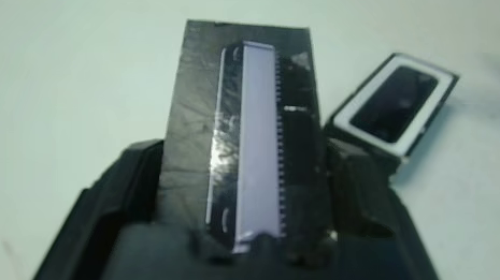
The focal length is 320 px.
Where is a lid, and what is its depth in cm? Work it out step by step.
Position in the image: (245, 135)
Opposite edges: (167, 134), (324, 146)
Size in pixels = √((324 - 167)² + (146 - 134)²) = 157 px
Real size ≈ 4.9 cm
Depth = focal length · real size / size in pixels = 320 · 4.9 / 157 = 10.0 cm
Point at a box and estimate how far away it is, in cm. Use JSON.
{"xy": [395, 105], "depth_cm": 19.2}
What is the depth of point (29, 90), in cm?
21.9
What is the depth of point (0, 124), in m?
0.197
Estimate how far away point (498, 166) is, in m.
0.191
